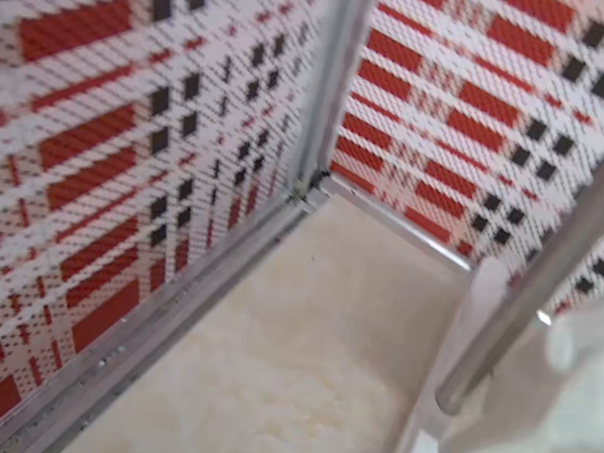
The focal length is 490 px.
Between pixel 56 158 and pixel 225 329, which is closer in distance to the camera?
pixel 56 158

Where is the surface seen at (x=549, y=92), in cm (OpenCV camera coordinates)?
(24.4, -12.3, 44.5)

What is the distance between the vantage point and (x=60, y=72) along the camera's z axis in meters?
0.292

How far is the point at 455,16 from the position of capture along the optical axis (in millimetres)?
458

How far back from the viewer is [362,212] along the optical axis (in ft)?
1.919

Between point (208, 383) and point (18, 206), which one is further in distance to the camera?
point (208, 383)

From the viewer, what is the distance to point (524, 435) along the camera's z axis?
210 mm

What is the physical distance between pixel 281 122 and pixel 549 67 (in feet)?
0.934

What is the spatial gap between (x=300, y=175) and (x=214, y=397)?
302 mm

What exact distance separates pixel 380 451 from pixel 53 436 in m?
0.246

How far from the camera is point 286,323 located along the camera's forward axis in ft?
1.532

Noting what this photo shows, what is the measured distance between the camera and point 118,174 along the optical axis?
14.92 inches

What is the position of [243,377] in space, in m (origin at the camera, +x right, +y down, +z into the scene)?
(-0.045, 0.119, 0.426)

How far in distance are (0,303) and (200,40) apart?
21.3 cm

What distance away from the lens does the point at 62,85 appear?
29.7 cm

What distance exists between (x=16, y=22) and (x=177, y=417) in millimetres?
272

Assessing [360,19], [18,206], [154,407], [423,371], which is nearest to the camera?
[18,206]

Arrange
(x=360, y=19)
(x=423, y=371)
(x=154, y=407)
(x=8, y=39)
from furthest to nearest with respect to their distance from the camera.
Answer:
(x=360, y=19), (x=423, y=371), (x=154, y=407), (x=8, y=39)

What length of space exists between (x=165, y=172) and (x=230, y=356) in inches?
6.14

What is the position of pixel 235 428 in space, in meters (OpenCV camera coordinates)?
(-0.049, 0.147, 0.397)

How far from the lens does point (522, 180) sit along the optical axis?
510 millimetres

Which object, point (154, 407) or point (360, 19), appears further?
point (360, 19)

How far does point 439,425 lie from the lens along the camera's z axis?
1.220 feet
